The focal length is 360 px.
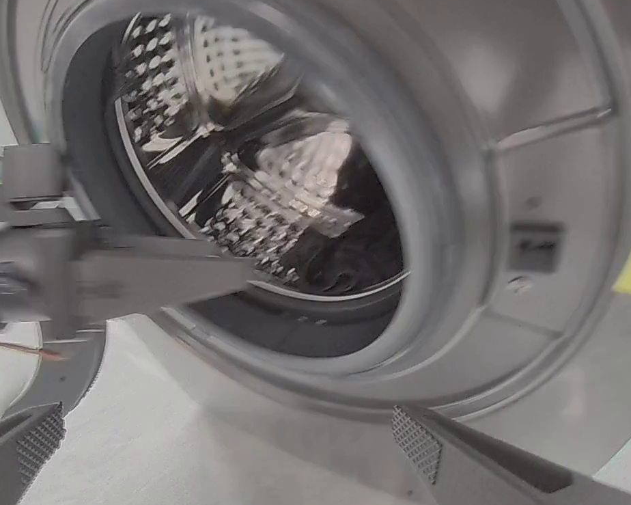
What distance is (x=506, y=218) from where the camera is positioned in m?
0.139

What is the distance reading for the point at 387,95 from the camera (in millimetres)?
123

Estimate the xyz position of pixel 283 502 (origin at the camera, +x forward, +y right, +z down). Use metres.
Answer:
(0.483, -0.029, 0.381)

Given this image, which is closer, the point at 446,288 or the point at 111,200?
the point at 446,288

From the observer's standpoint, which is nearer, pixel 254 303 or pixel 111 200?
pixel 111 200

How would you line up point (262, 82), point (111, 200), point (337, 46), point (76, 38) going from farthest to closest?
point (262, 82)
point (111, 200)
point (76, 38)
point (337, 46)

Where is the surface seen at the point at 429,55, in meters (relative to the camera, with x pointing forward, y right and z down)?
(0.110, 0.041, -0.064)

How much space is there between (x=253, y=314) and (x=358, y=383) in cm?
13.4

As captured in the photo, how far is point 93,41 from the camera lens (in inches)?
6.40

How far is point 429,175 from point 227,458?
1.952 ft

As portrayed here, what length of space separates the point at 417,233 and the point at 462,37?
0.267 feet

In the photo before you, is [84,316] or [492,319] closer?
[84,316]

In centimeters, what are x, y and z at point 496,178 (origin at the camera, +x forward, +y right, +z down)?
(13.0, 6.9, -2.7)

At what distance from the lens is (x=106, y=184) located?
0.294 meters

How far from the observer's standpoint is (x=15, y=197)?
0.131 metres

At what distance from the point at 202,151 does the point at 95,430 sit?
637mm

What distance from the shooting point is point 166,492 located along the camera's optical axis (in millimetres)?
513

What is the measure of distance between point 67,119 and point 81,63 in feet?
0.192

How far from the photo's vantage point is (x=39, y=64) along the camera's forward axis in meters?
0.179

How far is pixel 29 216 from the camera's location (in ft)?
0.445

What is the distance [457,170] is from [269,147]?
438mm

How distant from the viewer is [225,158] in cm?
55.1

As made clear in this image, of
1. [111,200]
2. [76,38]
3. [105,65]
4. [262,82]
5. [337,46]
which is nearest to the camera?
[337,46]
